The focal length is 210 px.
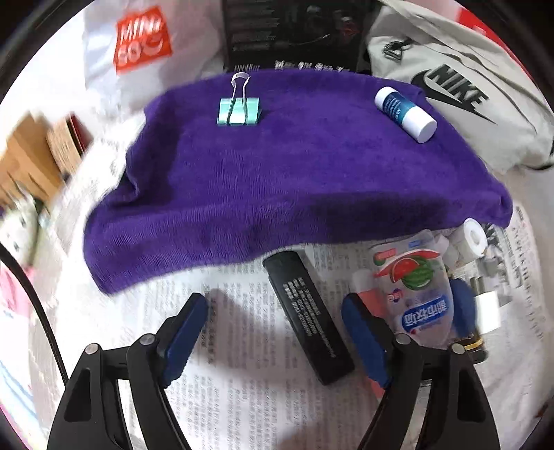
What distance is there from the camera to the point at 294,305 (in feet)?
0.346

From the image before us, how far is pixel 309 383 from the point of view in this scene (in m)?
0.095

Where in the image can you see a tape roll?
[473,237]

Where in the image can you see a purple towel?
[294, 173]

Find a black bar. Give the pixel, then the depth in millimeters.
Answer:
(308, 317), 101 millimeters

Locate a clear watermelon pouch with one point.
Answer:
[416,291]

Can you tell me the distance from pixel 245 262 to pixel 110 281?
0.098 meters

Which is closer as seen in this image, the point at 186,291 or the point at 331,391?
the point at 331,391

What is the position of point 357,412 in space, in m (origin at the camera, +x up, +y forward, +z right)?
(-0.097, 0.083, 0.047)

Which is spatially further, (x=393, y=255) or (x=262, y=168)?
(x=262, y=168)

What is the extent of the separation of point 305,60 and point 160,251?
0.334 meters

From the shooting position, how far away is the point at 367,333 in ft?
0.253

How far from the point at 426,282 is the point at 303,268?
0.211 ft

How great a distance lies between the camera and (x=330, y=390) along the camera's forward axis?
0.302 feet

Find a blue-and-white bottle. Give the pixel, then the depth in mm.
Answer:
(405, 113), 165 mm

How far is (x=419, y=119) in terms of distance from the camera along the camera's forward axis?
0.154 metres

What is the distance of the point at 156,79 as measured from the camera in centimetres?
19.5

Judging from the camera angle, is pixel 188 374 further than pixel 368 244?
No

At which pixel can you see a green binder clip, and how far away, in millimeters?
(239,111), 180 millimeters

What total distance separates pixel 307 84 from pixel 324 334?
0.848 ft

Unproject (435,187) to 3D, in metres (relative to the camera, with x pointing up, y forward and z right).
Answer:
(0.048, 0.148, 0.148)

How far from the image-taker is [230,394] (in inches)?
3.62

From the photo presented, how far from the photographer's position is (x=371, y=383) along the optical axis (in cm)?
9.0
